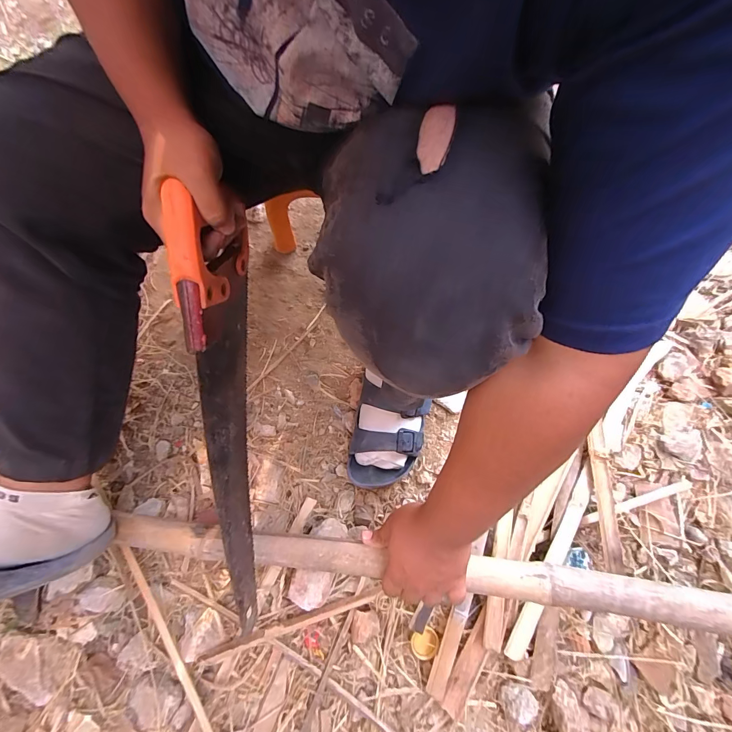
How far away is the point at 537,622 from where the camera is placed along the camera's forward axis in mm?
498

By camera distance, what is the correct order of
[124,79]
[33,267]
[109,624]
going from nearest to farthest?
[124,79] → [33,267] → [109,624]

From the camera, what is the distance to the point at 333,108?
272mm

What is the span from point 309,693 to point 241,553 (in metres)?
0.245

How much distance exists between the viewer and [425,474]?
0.593 metres

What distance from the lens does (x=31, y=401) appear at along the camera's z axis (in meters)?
0.379

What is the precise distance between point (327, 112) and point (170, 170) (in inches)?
5.38

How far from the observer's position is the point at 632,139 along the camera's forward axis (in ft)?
0.526

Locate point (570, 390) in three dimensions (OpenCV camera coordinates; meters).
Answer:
(0.137, 0.016, 0.238)

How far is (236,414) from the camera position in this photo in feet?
1.374

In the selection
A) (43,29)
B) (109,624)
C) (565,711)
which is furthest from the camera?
(43,29)

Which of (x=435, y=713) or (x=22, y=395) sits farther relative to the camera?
(x=435, y=713)

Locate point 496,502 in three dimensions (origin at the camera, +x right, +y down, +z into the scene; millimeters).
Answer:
(111, 116, 303)

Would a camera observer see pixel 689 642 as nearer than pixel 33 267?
No

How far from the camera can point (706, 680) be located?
0.496 meters

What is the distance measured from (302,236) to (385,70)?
21.96 inches

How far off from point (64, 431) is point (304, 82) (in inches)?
16.90

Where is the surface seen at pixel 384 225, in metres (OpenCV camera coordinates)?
(0.010, -0.076, 0.193)

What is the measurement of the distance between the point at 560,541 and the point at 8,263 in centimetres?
74.7

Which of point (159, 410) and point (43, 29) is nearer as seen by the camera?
point (159, 410)

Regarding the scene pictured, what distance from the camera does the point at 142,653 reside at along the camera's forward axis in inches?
20.20

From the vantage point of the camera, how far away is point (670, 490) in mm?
564

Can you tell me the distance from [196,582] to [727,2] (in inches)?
27.98
